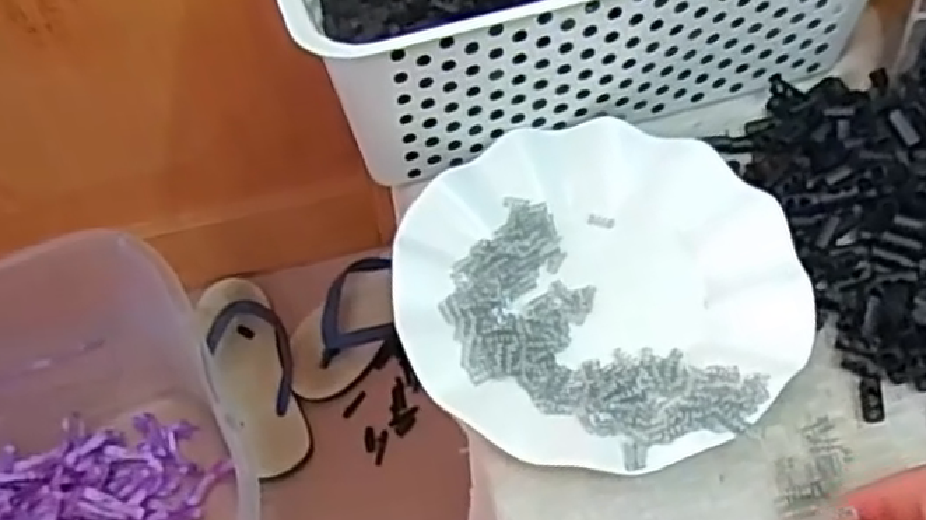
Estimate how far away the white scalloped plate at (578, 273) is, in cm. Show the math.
Edges: (391, 292), (813, 289)
Actual size ~ 19.9 cm
Apparent size = sqrt((813 - 391)**2 + (292 - 289)**2) = 422 px
Focal length ~ 940 px
Depth = focal length * actual size / apparent size = 940 * 19.9 / 422 = 44.3 cm
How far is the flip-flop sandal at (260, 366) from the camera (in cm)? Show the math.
Edges: (227, 278), (286, 473)
Actual size ~ 21.3 cm
Apparent size = sqrt((286 - 227)**2 + (473 - 278)**2) = 204 px
Depth = focal length * actual size / apparent size = 940 * 21.3 / 204 = 98.1 cm
